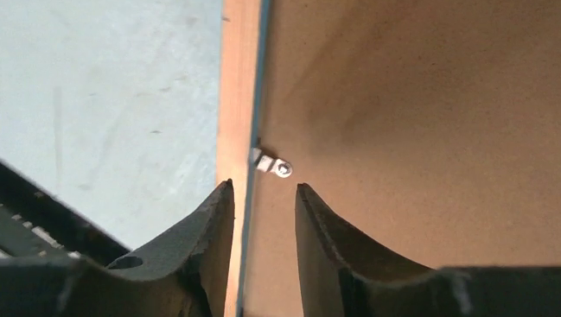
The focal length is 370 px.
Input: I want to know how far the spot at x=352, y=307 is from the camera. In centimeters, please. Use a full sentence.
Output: Seen from the camera, the spot at x=352, y=307 lies at a depth of 5.6cm.
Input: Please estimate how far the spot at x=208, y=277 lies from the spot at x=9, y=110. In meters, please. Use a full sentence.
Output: The real-world distance between the spot at x=208, y=277 and the spot at x=9, y=110 is approximately 0.185m.
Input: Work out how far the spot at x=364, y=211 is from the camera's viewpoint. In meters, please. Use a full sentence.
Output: The estimated depth of the spot at x=364, y=211 from the camera is 0.174m.
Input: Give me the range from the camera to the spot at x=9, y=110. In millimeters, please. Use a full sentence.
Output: The spot at x=9, y=110 is at a depth of 199mm.
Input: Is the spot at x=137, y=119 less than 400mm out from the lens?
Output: Yep
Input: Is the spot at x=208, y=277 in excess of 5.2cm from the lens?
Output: Yep
